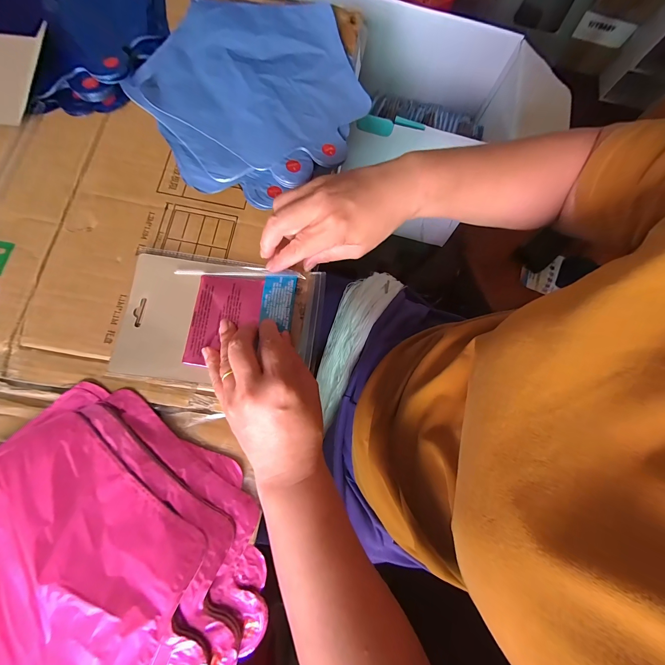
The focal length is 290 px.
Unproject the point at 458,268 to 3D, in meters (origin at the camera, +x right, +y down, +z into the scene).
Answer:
(0.490, -0.248, 1.126)

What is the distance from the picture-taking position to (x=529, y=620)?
0.445ft

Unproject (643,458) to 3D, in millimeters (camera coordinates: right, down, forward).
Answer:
(143, 58, 133)

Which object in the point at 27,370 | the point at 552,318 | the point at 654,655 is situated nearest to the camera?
the point at 654,655

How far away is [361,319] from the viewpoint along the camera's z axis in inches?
18.44

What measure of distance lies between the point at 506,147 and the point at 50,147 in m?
0.451

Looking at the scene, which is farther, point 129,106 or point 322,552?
point 129,106

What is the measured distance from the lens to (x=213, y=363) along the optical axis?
25.2cm

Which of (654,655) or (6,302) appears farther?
(6,302)

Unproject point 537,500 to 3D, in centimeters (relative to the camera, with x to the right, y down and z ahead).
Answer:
(10.6, 8.7, 15.0)

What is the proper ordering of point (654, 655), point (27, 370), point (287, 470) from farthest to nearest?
point (27, 370) > point (287, 470) > point (654, 655)

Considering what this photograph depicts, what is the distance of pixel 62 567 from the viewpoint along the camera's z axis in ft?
0.707

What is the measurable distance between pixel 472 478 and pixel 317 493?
0.107 meters

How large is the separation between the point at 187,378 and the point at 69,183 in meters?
0.238

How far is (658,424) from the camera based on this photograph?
13.3 centimetres

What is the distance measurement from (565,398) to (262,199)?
0.984 feet

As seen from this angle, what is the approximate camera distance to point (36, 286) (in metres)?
0.267

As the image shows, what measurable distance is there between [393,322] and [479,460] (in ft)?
0.846

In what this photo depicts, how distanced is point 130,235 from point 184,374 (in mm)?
149

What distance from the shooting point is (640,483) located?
0.129 m

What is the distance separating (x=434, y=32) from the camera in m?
0.520

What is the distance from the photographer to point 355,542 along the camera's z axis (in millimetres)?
219

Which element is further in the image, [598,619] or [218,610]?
[218,610]
